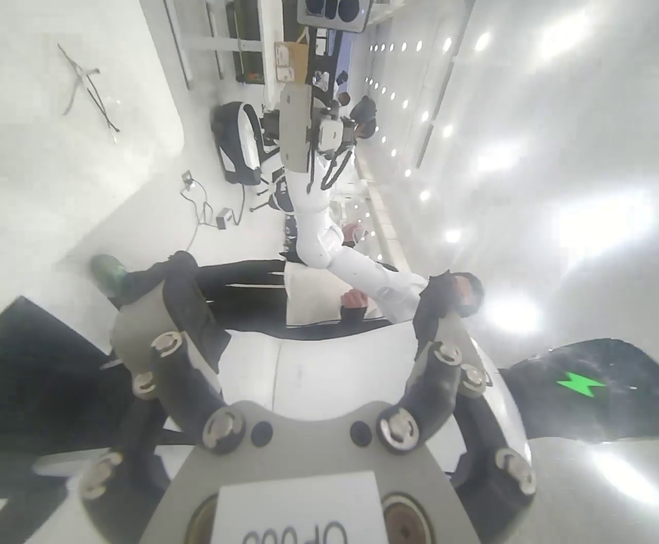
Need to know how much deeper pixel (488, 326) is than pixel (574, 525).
1.44m, approximately.

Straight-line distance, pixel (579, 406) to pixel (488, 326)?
About 4.68m.

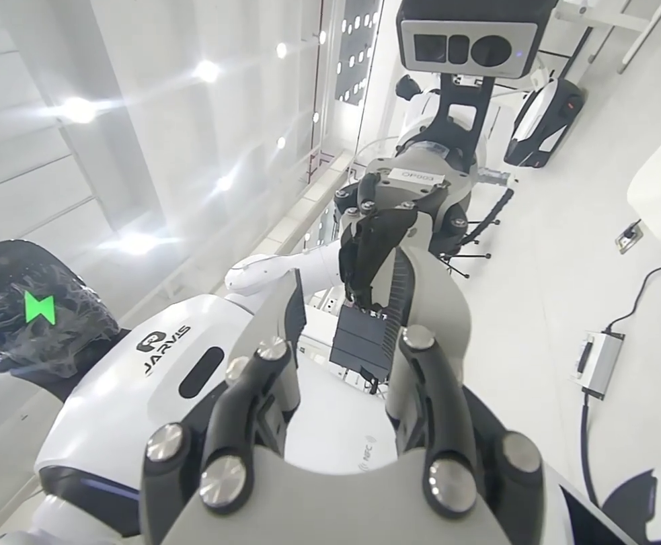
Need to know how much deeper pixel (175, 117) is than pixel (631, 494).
3.88m, approximately.

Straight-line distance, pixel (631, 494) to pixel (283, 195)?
About 7.12m.

